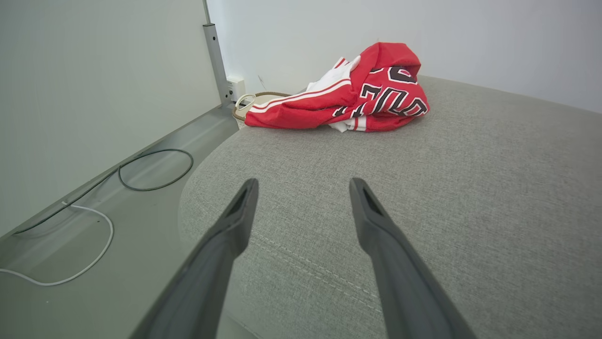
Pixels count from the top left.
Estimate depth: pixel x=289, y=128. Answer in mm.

283 mm

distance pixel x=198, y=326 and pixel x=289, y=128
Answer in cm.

24.9 cm

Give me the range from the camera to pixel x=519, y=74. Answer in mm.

490 mm

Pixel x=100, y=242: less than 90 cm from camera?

yes

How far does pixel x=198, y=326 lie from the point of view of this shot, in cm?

5.6 cm

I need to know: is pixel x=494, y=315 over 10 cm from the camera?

yes

